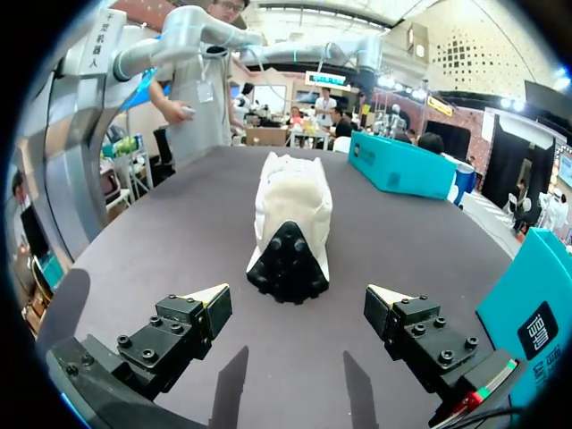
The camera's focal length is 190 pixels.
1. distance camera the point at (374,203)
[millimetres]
420
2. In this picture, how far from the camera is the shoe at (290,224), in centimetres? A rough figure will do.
16
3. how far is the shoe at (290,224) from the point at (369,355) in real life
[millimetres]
142
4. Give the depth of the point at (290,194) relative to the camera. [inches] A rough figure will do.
6
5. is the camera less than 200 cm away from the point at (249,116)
No
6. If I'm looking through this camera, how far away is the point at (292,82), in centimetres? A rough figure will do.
539
